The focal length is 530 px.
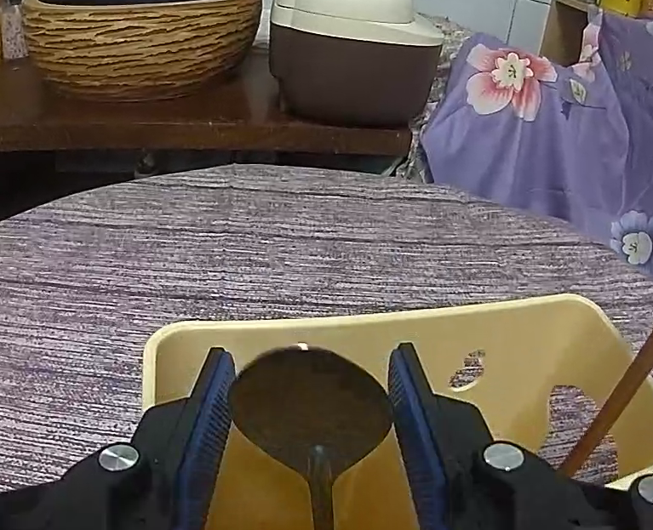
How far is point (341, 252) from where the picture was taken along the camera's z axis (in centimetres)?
43.5

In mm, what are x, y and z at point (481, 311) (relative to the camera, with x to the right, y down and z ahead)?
(48, 15, 158)

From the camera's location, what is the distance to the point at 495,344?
0.549 ft

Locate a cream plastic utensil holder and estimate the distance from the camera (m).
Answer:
(593, 337), 0.161 m

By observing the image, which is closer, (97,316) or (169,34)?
(97,316)

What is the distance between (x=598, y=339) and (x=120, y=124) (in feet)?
2.01

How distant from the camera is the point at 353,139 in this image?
2.230 feet

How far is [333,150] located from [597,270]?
0.38 metres

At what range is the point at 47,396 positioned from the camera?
28.0 centimetres

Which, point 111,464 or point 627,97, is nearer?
point 111,464

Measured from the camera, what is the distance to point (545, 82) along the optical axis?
0.67 metres

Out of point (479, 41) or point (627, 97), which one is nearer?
point (479, 41)

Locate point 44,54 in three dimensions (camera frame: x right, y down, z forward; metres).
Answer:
(-0.390, -0.285, 0.604)

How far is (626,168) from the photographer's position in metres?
0.85

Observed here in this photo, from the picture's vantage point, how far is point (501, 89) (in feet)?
2.24

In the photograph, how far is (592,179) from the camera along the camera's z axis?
756 mm

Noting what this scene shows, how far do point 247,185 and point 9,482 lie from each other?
0.35 metres

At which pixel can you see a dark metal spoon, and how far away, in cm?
[310, 409], 12.2 cm

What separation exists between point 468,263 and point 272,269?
16.8 cm
